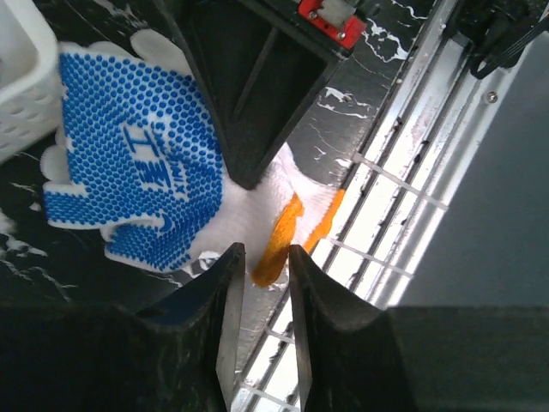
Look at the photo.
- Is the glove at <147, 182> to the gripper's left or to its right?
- That's left.
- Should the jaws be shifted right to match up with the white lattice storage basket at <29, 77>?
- no
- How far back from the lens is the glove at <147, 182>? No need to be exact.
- Close to 8 inches.
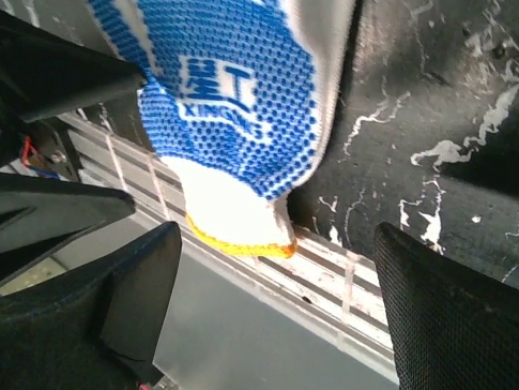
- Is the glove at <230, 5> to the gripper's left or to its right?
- That's left.
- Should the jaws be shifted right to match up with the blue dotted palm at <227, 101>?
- no
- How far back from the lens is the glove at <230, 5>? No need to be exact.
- Close to 6 inches.
